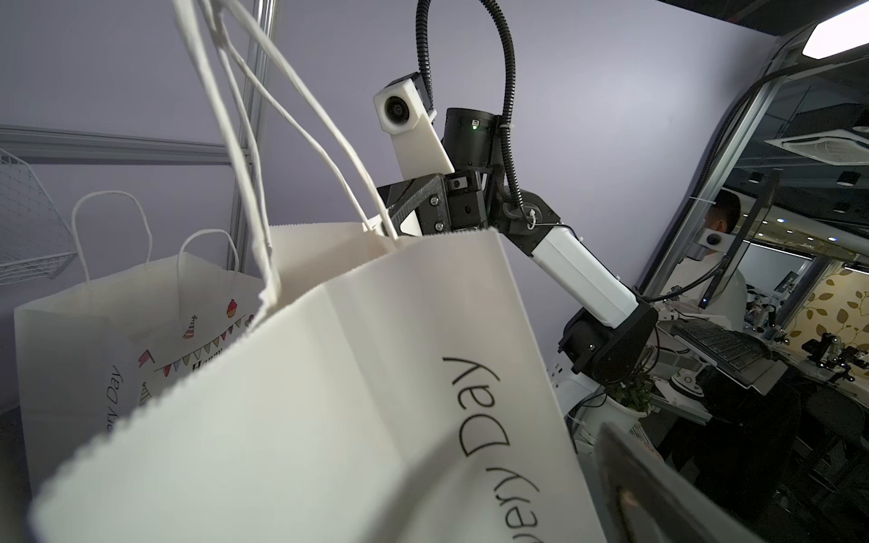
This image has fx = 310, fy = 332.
<question>From the wrist camera, does the bag seen at (113, 338) show up left or right of the gripper?
(A) left
(B) right</question>
<answer>A</answer>
<question>How far forward along the gripper's axis does the bag seen at (113, 338) sit relative to the gripper's fingertips?
(A) 30.0cm
(B) 13.2cm
(C) 8.7cm
(D) 19.9cm</question>
<answer>D</answer>
